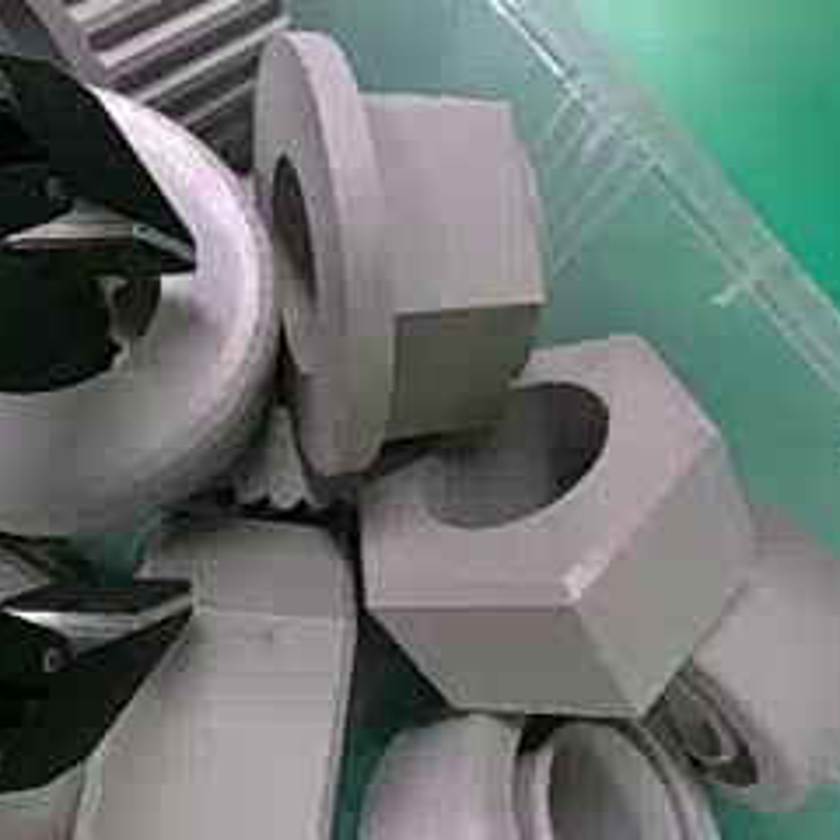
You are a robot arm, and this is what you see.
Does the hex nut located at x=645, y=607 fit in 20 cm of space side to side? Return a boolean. True
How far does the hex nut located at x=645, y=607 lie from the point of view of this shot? 15.8 cm.
